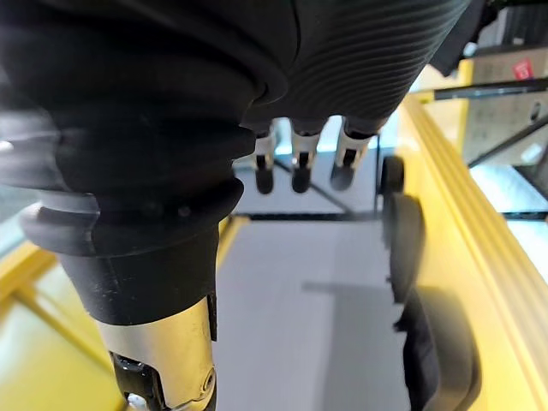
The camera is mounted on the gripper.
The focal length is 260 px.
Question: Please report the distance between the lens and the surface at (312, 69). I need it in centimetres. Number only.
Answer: 7.4

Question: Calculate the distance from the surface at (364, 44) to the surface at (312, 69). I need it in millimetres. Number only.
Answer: 15

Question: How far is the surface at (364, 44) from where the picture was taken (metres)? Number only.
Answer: 0.065

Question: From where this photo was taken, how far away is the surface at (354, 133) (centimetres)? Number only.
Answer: 12.1

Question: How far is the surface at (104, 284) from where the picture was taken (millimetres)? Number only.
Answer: 64

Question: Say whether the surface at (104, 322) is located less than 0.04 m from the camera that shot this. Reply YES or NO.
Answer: NO.

